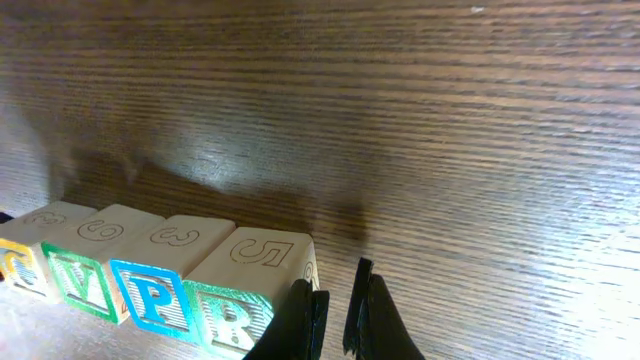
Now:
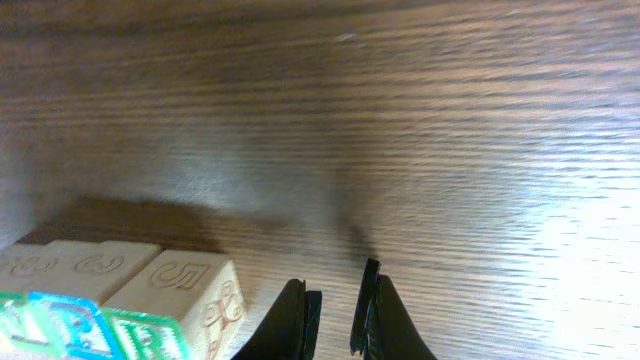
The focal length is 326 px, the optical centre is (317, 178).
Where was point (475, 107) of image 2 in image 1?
[612, 101]
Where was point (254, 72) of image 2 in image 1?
[358, 42]
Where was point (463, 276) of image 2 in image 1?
[551, 284]
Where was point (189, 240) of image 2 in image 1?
[250, 214]
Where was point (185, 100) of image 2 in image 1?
[274, 66]
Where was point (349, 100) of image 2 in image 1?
[462, 81]
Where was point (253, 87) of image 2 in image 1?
[354, 58]
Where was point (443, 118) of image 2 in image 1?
[569, 110]
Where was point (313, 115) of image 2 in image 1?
[417, 94]
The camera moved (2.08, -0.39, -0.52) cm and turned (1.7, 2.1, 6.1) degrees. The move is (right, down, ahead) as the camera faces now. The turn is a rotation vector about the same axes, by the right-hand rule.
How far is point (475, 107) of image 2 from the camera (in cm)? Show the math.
Same point in image 1: (612, 101)
Lens distortion: small
With the camera's turn undone = (612, 101) rotated by (-1.7, -2.1, -6.1) degrees = (580, 84)
Disparity in x = 580 − 475 = 105 px
Pixels from centre = 580 − 317 = 263 px
Depth = (focal length × move right − pixels from centre × move ahead) ÷ disparity = (326 × 2.08 − 263 × (-0.52)) ÷ 105 = (678.08 − (-136.76)) ÷ 105 = 814.84 ÷ 105 = 7.8 cm
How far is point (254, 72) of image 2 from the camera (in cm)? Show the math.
Same point in image 1: (358, 42)
Lens distortion: small
With the camera's turn undone = (358, 42) rotated by (-1.7, -2.1, -6.1) degrees = (332, 51)
Disparity in x = 332 − 254 = 78 px
Pixels from centre = 332 − 317 = 15 px
Depth = (focal length × move right − pixels from centre × move ahead) ÷ disparity = (326 × 2.08 − 15 × (-0.52)) ÷ 78 = (678.08 − (-7.8)) ÷ 78 = 685.88 ÷ 78 = 8.8 cm
